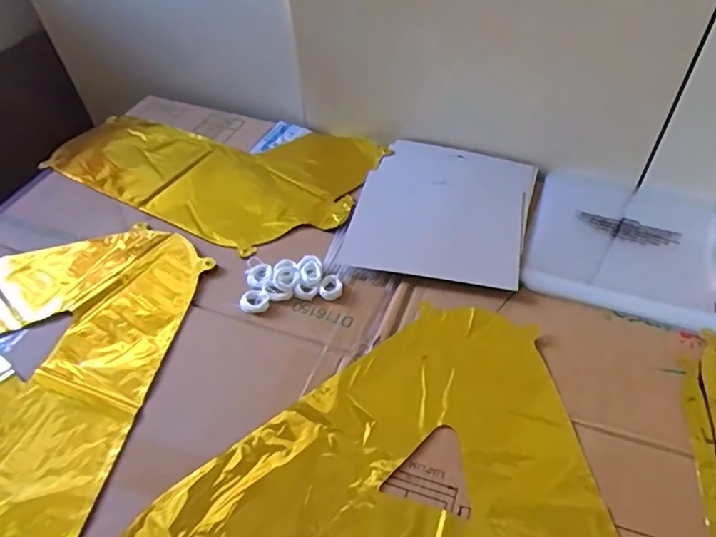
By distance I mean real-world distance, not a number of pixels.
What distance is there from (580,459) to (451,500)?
116 millimetres

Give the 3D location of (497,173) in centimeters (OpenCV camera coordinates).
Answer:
(17.8, -12.0, 65.9)

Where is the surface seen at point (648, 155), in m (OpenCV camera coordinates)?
(0.356, -0.138, 0.613)

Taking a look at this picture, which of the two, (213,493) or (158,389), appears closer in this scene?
(213,493)

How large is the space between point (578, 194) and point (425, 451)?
38.7cm

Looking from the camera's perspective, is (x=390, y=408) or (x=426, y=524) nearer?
(x=426, y=524)

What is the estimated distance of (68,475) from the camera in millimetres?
448

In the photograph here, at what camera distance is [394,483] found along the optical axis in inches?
16.65

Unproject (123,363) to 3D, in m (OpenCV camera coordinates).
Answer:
(-0.215, 0.089, 0.514)

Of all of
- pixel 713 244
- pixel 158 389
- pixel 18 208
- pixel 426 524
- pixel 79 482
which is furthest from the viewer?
pixel 18 208

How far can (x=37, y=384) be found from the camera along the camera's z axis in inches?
19.88

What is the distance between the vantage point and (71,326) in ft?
1.791

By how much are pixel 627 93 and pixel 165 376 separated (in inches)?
22.85

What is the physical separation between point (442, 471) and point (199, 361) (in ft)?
0.814

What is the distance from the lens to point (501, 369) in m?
0.479

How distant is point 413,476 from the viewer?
1.394 feet

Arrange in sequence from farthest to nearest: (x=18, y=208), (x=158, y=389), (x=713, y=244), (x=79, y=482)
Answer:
1. (x=18, y=208)
2. (x=713, y=244)
3. (x=158, y=389)
4. (x=79, y=482)

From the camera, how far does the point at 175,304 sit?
0.557 meters

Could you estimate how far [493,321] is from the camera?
513 mm

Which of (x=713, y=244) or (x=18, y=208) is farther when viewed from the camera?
(x=18, y=208)

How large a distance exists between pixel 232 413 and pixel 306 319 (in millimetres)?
113

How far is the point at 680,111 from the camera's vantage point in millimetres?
568

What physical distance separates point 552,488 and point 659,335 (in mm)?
202
